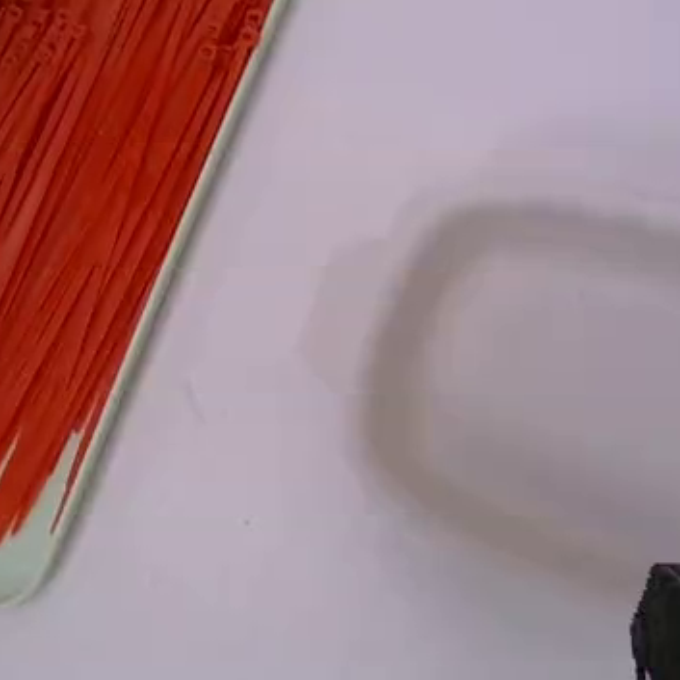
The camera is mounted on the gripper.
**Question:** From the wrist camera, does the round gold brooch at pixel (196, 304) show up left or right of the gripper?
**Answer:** no round gold brooch visible

